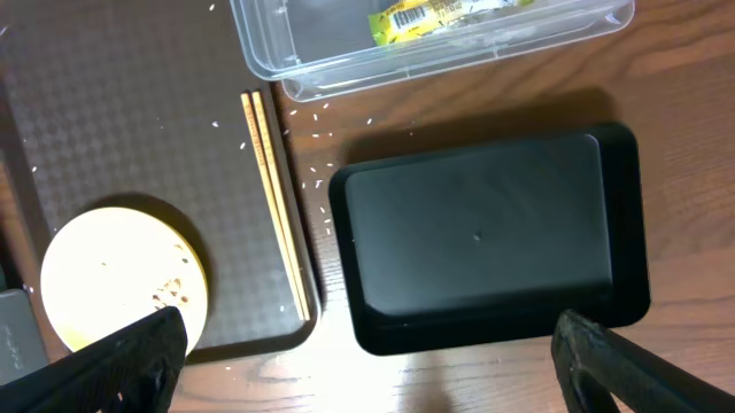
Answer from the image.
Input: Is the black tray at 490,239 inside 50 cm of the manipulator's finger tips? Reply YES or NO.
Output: YES
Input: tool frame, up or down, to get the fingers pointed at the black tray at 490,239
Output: down
